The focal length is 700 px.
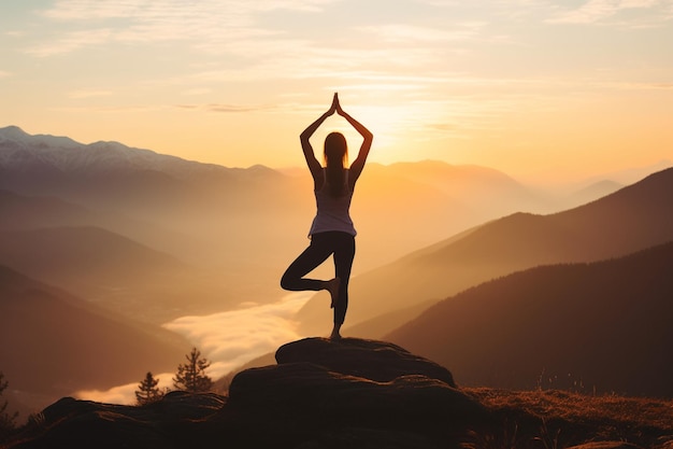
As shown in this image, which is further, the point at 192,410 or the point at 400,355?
the point at 400,355

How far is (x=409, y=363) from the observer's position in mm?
12617

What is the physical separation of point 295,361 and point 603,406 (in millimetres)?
5949

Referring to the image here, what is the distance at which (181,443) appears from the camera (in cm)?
977

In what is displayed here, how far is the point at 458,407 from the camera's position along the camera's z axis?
10047 millimetres

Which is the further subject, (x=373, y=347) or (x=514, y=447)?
(x=373, y=347)

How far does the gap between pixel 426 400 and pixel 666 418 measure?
5.18m

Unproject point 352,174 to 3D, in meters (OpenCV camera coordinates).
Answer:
(0.27, -0.87, 12.30)

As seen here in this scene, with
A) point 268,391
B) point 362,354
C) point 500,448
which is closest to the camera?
point 500,448

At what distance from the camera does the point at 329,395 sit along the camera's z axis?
10.0 metres

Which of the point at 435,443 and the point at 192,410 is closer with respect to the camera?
the point at 435,443

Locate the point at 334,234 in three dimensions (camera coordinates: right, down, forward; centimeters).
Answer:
(-3, 17, 1214)

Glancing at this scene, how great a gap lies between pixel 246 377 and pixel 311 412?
61.2 inches

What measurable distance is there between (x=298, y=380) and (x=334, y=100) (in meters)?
5.03

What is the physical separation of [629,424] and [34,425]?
973 centimetres

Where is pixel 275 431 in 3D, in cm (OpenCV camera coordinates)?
(-84, 284, 959)

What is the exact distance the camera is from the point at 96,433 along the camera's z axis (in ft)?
30.8

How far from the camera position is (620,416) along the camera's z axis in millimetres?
11930

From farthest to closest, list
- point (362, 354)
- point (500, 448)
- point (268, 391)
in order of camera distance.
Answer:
point (362, 354)
point (268, 391)
point (500, 448)

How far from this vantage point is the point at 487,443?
870cm

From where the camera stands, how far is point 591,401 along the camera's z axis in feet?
46.0

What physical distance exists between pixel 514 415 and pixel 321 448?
13.4 feet

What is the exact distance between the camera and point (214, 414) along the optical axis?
10.4 meters
